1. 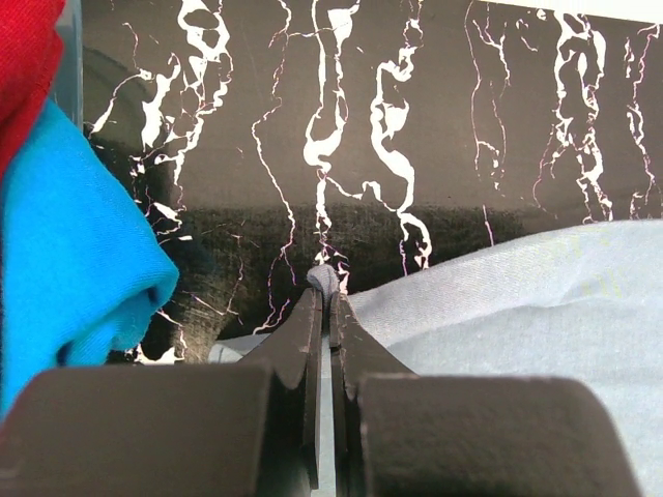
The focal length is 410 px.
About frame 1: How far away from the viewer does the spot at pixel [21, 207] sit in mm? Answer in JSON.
{"result_mm": 97}
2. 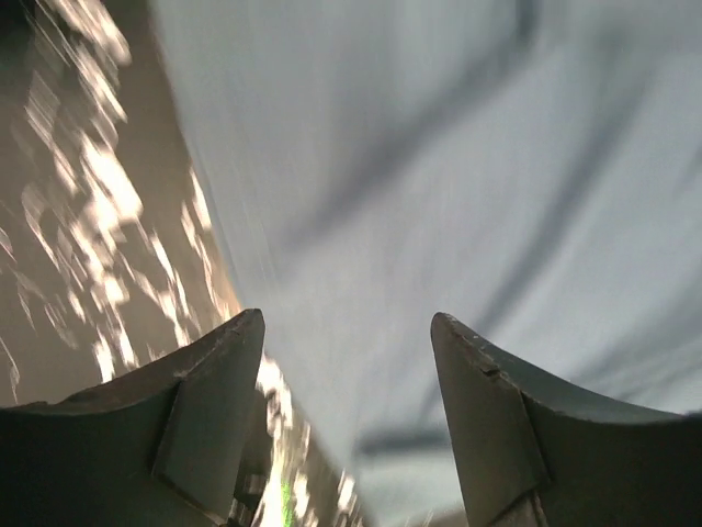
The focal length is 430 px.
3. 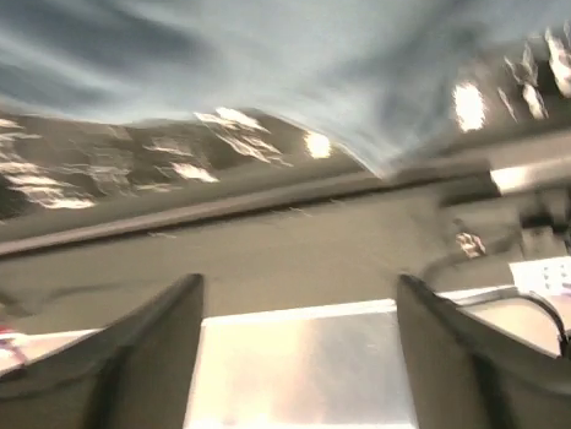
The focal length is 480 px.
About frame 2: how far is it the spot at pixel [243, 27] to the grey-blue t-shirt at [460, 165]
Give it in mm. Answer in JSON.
{"result_mm": 129}
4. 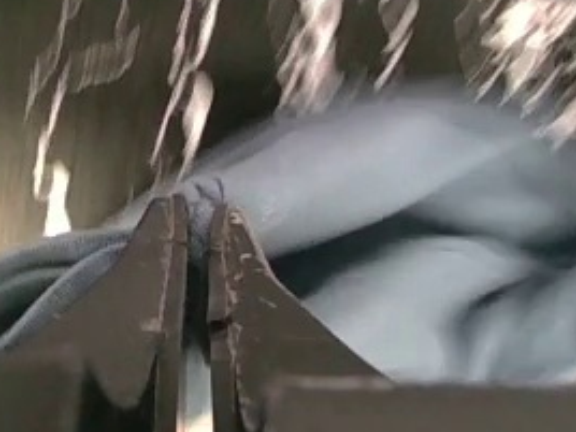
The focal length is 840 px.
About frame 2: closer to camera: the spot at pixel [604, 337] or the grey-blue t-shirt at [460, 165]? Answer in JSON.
{"result": "grey-blue t-shirt at [460, 165]"}
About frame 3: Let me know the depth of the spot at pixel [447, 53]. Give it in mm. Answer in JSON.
{"result_mm": 205}
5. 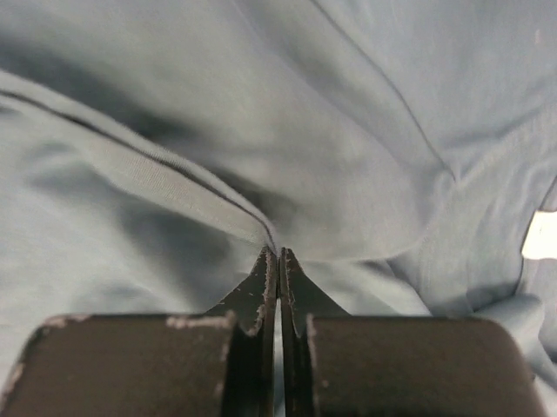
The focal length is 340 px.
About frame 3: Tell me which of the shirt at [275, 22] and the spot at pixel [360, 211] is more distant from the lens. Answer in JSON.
{"result": "spot at pixel [360, 211]"}
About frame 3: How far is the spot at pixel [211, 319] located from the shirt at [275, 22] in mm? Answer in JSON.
{"result_mm": 304}
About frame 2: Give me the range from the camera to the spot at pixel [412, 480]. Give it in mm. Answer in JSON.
{"result_mm": 303}
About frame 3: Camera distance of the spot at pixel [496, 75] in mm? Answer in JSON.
{"result_mm": 209}
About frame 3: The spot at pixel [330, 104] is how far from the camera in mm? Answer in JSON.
{"result_mm": 234}
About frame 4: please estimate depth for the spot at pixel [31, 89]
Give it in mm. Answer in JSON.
{"result_mm": 352}
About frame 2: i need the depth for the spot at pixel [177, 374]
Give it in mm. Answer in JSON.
{"result_mm": 88}
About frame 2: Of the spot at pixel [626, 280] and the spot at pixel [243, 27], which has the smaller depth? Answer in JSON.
{"result": "spot at pixel [243, 27]"}
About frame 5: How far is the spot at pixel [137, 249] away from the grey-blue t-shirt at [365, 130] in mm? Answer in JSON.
{"result_mm": 122}
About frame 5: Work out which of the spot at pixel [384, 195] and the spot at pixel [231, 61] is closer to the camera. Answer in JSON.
{"result": "spot at pixel [231, 61]"}
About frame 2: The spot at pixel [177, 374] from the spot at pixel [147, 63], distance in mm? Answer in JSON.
{"result_mm": 187}
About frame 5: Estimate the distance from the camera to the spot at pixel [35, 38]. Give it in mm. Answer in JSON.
{"result_mm": 136}
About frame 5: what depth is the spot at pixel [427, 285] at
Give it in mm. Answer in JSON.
{"result_mm": 202}
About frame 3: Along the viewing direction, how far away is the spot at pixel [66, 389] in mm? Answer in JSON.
{"result_mm": 67}
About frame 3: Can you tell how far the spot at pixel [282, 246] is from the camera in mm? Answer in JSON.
{"result_mm": 336}
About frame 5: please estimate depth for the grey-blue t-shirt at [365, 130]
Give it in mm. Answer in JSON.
{"result_mm": 165}
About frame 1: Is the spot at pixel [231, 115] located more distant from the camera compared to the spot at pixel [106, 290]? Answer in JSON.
{"result": true}
